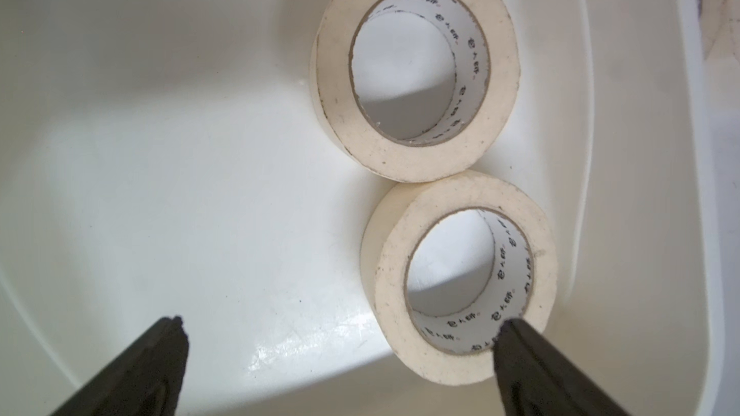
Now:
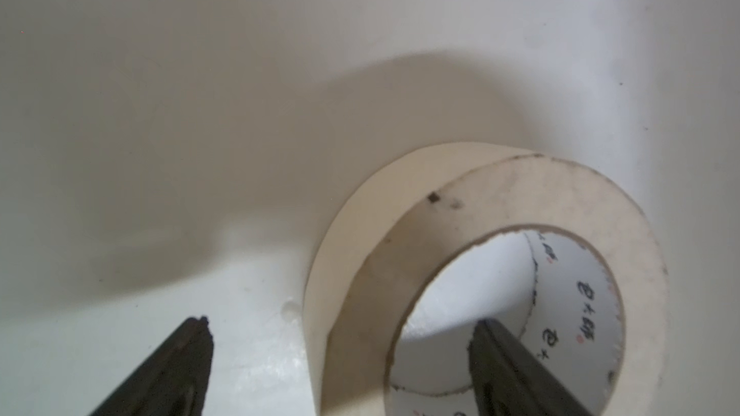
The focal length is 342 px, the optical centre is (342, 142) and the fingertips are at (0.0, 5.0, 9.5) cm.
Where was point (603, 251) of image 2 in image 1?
[467, 3]
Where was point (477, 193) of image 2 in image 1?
out of view
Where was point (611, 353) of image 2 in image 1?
[485, 70]
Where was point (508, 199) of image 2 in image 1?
out of view
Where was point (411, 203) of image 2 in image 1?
out of view
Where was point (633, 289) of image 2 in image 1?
[490, 27]
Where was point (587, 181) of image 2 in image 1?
out of view
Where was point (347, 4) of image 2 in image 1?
out of view
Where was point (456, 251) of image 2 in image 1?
out of view
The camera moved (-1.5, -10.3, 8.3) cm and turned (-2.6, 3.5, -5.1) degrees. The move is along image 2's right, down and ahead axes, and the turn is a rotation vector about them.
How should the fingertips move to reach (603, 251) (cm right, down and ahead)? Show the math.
Same point in image 1: (467, 3)
Lens distortion: small, but non-square pixels can throw off triangulation
Estimated depth: about 10.2 cm
Right of the camera: about 7.8 cm
Down from the camera: about 3.1 cm
From the fingertips = (right, down, depth) - fingertips = (7.8, 3.1, 10.2) - (0.0, 5.0, 9.5) = (7.8, -1.9, 0.7) cm
Would closing now pinch that exact spot? no
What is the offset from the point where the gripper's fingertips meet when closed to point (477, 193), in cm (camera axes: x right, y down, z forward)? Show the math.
Same point in image 1: out of view, so can't triangulate
Estimated depth: about 9.0 cm
Right of the camera = (x - centre x) * depth / focal length = (477 - 342) * 9.0 / 342 = 3.6 cm
Down from the camera = (y - centre y) * depth / focal length = (193 - 142) * 9.0 / 342 = 1.3 cm
From the fingertips = (right, down, depth) - fingertips = (3.6, 1.3, 9.0) - (0.0, 5.0, 9.5) = (3.6, -3.7, -0.5) cm
Would closing now pinch that exact spot? no
